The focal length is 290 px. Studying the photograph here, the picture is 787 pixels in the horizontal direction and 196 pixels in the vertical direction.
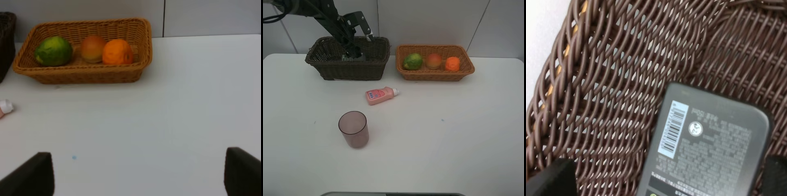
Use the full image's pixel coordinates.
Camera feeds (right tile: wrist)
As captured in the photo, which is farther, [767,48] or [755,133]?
[767,48]

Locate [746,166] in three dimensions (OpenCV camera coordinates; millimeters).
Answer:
(48, 36, 154)

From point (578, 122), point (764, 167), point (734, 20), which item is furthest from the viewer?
point (734, 20)

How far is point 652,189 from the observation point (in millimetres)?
177

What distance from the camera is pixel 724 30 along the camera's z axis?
19.6 centimetres

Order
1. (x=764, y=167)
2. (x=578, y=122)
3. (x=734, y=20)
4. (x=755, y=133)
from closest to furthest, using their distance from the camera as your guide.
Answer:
(x=764, y=167)
(x=755, y=133)
(x=578, y=122)
(x=734, y=20)

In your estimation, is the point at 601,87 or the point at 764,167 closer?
the point at 764,167

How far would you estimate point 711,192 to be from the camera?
0.16m

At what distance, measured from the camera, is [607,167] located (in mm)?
206

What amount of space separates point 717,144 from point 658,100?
0.06 m

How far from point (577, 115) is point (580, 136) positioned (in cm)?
1.6

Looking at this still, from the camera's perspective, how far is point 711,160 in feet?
0.53

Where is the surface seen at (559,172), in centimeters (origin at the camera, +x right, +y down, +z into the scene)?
(-3.5, 2.7, 10.4)

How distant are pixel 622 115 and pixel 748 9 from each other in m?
0.11

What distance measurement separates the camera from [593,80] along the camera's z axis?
6.43 inches

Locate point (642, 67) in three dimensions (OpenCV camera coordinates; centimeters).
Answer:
(-0.9, -2.0, 18.4)

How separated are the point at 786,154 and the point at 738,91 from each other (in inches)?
1.93

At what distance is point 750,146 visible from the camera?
15.3 cm

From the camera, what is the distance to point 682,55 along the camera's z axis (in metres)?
0.20

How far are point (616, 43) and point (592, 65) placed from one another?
1.8cm

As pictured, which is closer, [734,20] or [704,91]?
[704,91]

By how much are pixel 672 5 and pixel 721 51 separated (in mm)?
47

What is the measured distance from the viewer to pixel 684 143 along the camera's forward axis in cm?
16.8
